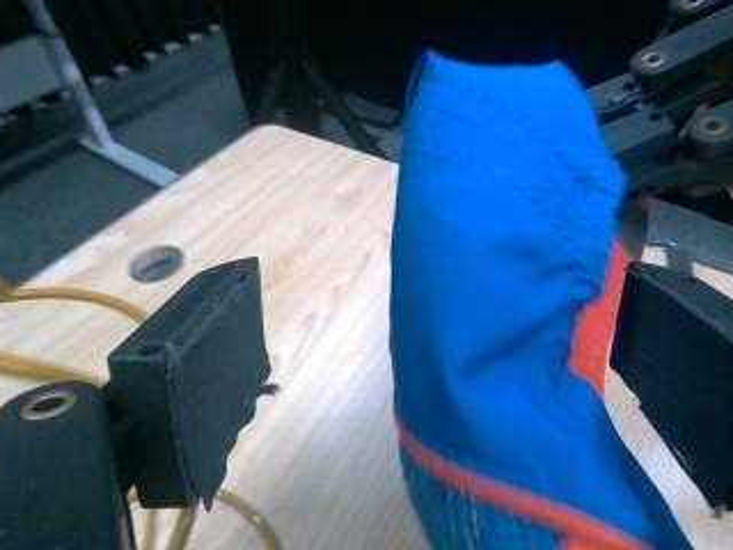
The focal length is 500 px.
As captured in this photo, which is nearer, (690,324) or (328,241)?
(690,324)

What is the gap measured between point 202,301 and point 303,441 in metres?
0.284

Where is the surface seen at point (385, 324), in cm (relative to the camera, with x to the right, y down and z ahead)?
(1.7, 4.1, 41.0)

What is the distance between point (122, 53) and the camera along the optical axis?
212.8 centimetres

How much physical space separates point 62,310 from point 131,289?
0.187 feet

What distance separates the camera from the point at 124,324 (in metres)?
0.428

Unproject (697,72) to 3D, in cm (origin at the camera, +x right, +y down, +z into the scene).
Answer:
(9.2, -5.6, 13.2)

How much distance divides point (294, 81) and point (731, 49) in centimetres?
153.2

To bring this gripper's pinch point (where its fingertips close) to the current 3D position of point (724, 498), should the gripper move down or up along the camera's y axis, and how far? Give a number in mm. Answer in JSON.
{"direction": "down", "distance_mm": 25}

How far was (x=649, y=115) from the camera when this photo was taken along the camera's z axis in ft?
0.403

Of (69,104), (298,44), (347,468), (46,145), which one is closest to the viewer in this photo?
(347,468)

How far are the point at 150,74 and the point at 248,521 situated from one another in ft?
7.558

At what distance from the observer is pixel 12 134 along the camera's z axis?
6.180 ft

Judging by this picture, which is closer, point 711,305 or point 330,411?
point 711,305

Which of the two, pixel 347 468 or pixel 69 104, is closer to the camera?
pixel 347 468

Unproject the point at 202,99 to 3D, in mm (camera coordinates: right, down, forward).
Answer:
(-643, -691, 1993)

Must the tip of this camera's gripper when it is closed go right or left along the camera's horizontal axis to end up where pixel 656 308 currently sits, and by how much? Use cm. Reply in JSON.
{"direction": "right", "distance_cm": 3.5}

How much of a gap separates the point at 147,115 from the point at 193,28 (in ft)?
2.344

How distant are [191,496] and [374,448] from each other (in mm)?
279

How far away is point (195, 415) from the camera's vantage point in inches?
2.93

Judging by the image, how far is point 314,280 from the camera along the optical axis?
45.0 cm

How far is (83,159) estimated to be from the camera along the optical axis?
1.757 m

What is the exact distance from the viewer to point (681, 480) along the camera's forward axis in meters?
0.304

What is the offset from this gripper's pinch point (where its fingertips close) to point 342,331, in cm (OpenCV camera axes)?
(-3.5, 3.8, 29.6)

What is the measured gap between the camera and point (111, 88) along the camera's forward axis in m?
2.112

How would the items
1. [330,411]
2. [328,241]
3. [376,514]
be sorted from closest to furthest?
[376,514]
[330,411]
[328,241]

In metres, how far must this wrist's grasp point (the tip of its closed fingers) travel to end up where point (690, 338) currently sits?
0.051
